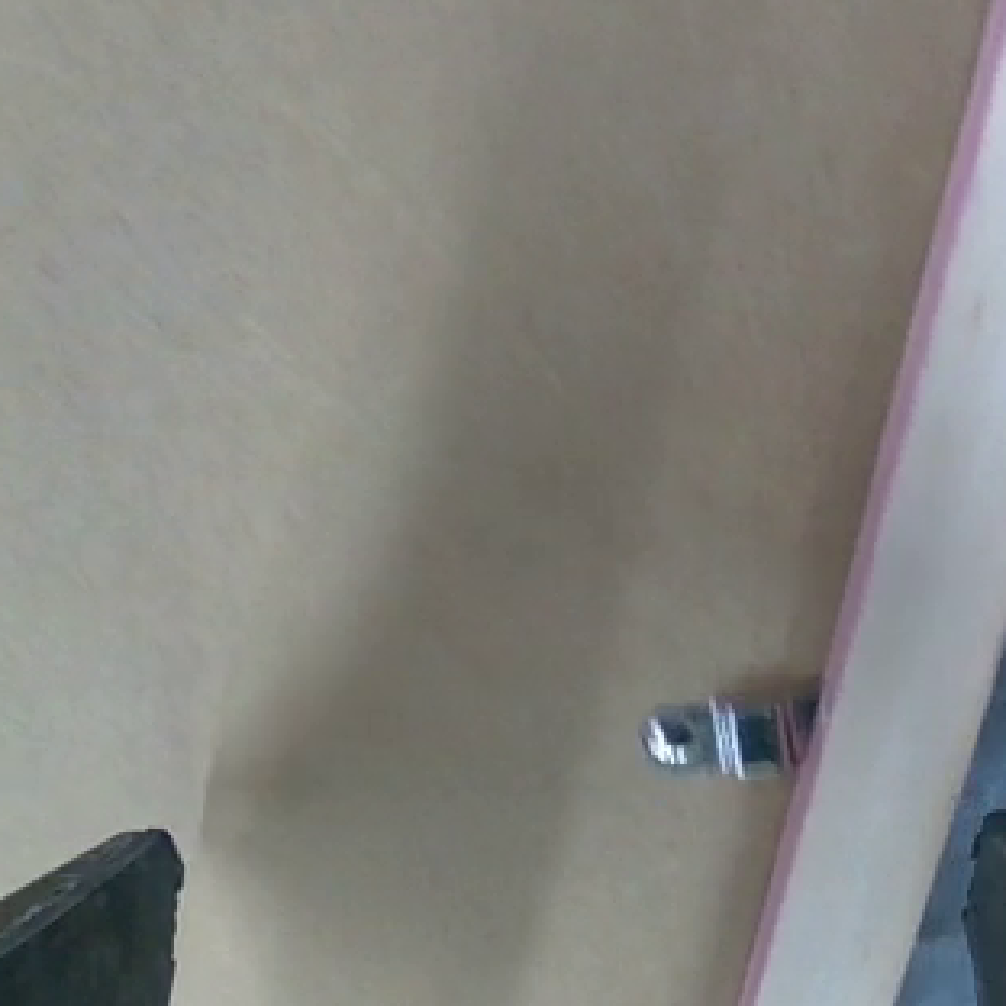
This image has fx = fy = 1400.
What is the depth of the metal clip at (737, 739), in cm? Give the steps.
Physical size ≈ 1.9 cm
Edge pixels: (647, 749), (813, 732)
Size in pixels = √((813 − 647)² + (749 − 732)²) = 167 px
Depth = focal length × physical size / size in pixels = 1400 × 1.9 / 167 = 15.9 cm
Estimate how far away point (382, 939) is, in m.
0.174
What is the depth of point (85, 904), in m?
0.119
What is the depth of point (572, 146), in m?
0.141
